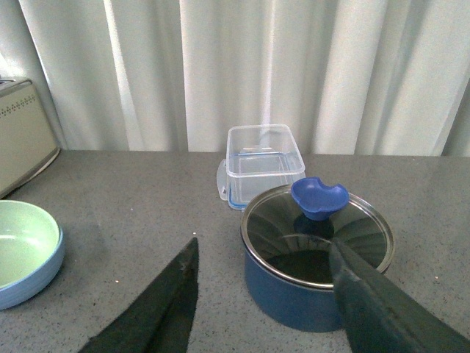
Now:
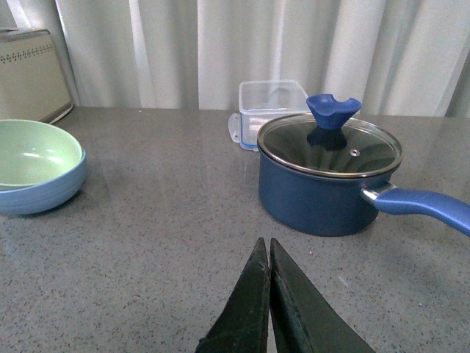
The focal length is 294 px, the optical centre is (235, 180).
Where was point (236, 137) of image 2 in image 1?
[225, 193]
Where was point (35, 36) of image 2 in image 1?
[17, 89]
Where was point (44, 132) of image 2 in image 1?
[19, 212]
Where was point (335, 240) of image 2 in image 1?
[323, 337]
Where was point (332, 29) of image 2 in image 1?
[323, 72]
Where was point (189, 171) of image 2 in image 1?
[174, 240]
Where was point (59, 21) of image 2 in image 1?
[42, 71]
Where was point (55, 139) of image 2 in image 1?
[31, 218]
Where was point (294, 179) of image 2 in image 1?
[277, 282]
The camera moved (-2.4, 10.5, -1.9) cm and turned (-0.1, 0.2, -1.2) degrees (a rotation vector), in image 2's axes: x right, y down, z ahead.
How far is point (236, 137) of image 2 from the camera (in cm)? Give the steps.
Same point in image 1: (225, 193)
Lens distortion: small
With the camera's turn undone = (225, 193) rotated by (0.1, -0.2, 1.2) degrees = (224, 192)
Disparity in y = 192 - 137 = 55 px
Pixels from centre = 192 - 180 = 12 px
Depth = (focal length × move down - pixels from centre × move ahead) / disparity = (294 × 10.5 - 12 × (-1.9)) / 55 = (3087 - (-22.8)) / 55 = 3109.8 / 55 = 56.5 cm
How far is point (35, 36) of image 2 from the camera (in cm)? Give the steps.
Same point in image 1: (17, 89)
Lens distortion: small
With the camera's turn undone = (17, 89) rotated by (0.1, -0.2, 1.2) degrees = (17, 84)
Disparity in y = 84 - 36 = 48 px
Pixels from centre = 84 - 180 = -96 px
Depth = (focal length × move down - pixels from centre × move ahead) / disparity = (294 × 10.5 - (-96) × (-1.9)) / 48 = (3087 - 182.4) / 48 = 2904.6 / 48 = 60.5 cm
